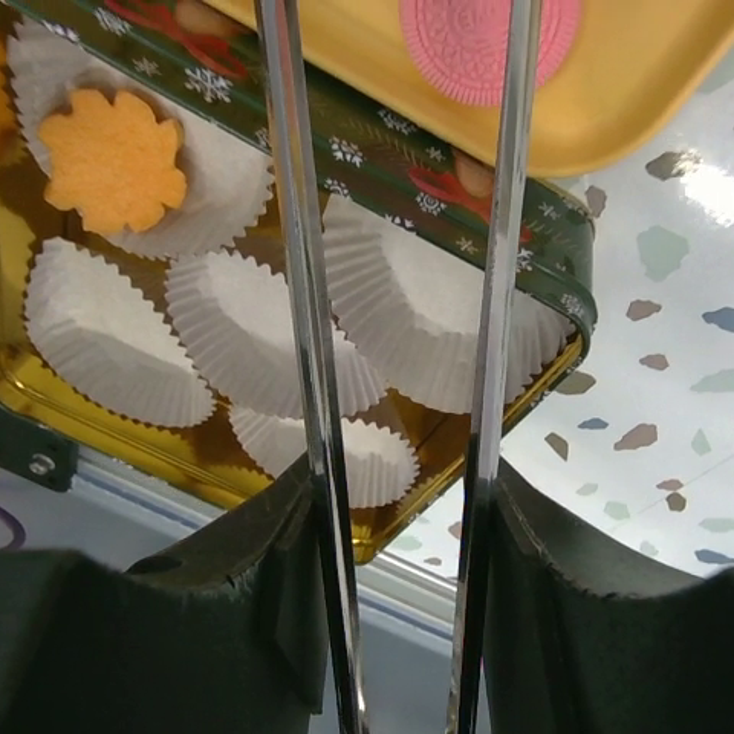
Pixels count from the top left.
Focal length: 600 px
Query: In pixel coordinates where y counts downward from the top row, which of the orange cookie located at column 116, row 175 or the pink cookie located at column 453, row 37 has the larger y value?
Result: the orange cookie
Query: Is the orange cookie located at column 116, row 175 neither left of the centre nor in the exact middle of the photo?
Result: no
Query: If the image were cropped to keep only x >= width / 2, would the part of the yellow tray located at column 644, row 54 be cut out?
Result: no
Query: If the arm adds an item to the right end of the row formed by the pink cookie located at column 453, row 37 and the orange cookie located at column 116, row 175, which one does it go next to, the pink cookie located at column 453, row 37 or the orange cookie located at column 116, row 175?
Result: the pink cookie
